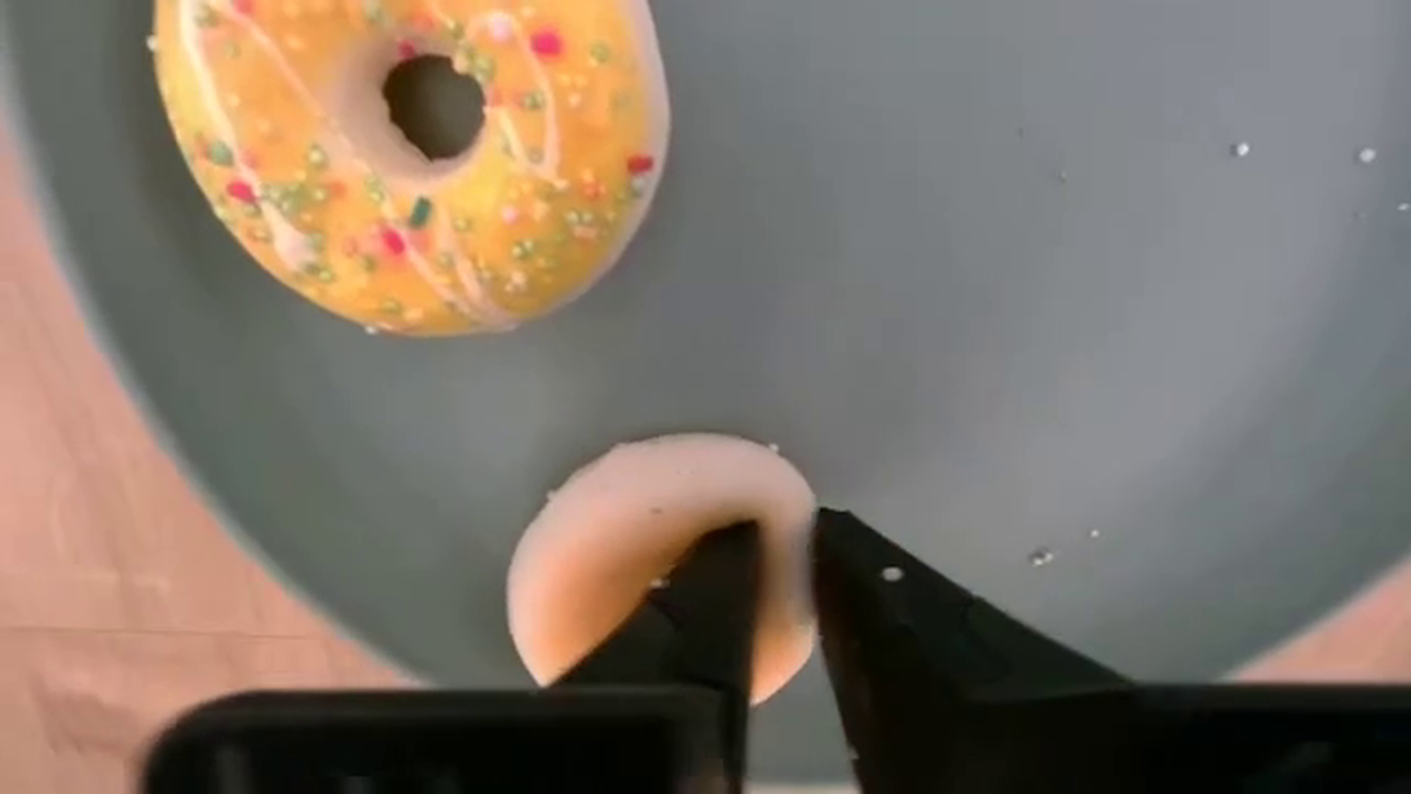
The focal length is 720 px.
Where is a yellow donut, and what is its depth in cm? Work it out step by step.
Pixel: (433, 245)
Endpoints: (192, 167), (660, 167)
Apparent size = 660 - 192 = 468 px
Actual size ~ 4.8 cm
Distance = focal length * actual size / apparent size = 720 * 4.8 / 468 = 7.4 cm
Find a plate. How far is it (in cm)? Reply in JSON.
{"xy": [977, 283], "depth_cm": 10.2}
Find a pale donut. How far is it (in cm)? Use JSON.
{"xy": [673, 486], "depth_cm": 9.9}
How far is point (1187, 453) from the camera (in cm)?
10.9
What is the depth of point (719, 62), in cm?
8.5
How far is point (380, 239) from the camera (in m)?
0.076
